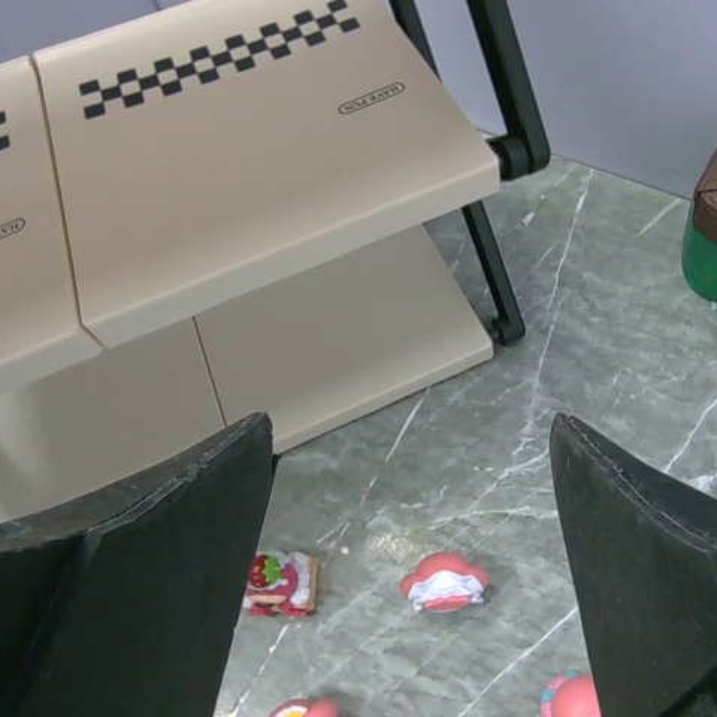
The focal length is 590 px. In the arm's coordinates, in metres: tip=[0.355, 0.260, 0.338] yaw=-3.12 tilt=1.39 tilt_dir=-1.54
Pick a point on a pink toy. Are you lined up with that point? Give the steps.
Pink toy: pixel (444, 583)
Where the gripper would land if it went straight down: (460, 583)
Error right in the image ≈ -0.011 m
Error up in the image ≈ -0.001 m
Image right, in the arm's axes = (cos(yaw), sin(yaw)) = (cos(-3.12), sin(-3.12)) = (-1.000, -0.022)
Image up, in the arm's axes = (-sin(yaw), cos(yaw)) = (0.022, -1.000)
Move = error right × image right + error up × image up = -0.011 × (-1.000, -0.022) + (-0.001) × (0.022, -1.000) = (0.011, 0.001) m
Target = tip + move = (0.355, 0.260) + (0.011, 0.001) = (0.366, 0.261) m
Distance to move = √(0.011² + 0.001²) = 0.011 m
Lined up (within 0.02 m)? 0.011 < 0.02, so yes
